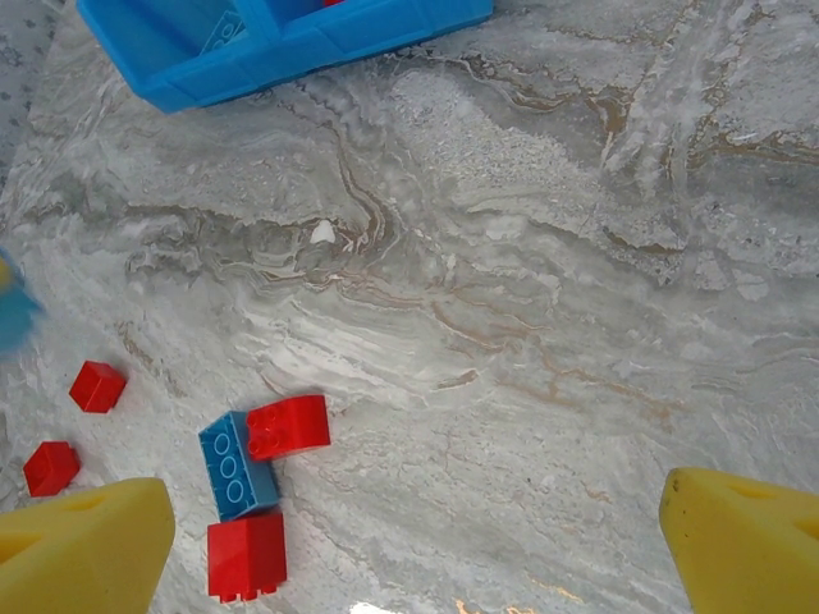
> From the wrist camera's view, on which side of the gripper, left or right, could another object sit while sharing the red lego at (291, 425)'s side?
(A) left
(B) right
A
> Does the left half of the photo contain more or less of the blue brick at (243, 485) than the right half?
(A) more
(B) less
A
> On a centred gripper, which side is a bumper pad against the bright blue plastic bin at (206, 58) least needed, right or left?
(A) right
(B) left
A
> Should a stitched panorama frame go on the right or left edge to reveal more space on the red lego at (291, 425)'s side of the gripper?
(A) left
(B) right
A
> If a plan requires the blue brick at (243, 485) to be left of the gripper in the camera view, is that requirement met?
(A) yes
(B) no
A
